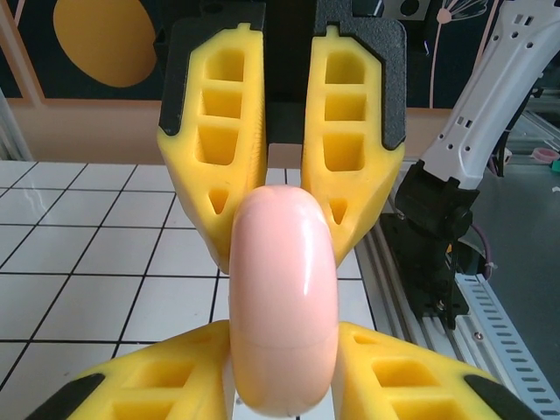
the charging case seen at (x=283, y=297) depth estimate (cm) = 6.3
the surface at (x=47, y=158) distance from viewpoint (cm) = 76.0
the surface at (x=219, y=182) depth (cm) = 8.6
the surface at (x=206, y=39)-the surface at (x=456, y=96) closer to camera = surface at (x=206, y=39)
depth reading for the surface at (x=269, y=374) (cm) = 6.3
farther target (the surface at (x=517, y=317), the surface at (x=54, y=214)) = surface at (x=54, y=214)
